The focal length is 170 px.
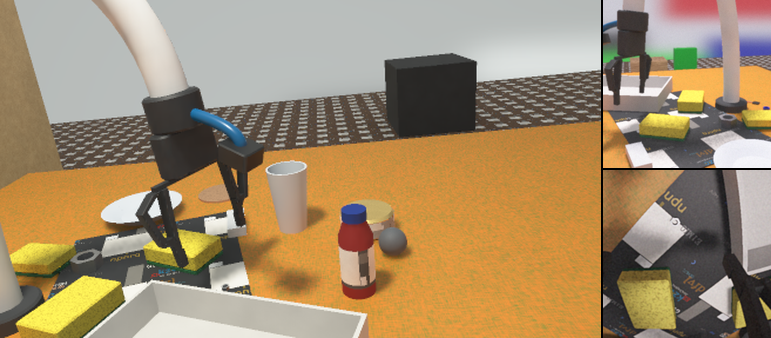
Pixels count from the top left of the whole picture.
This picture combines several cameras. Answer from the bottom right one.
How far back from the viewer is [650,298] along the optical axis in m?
0.206

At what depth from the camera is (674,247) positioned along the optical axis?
8.10 inches

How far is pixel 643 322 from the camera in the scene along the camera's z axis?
233 mm

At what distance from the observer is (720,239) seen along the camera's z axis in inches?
8.02

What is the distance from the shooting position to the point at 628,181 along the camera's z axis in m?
0.164

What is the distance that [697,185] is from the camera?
17.0 cm

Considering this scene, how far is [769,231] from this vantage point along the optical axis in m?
0.200
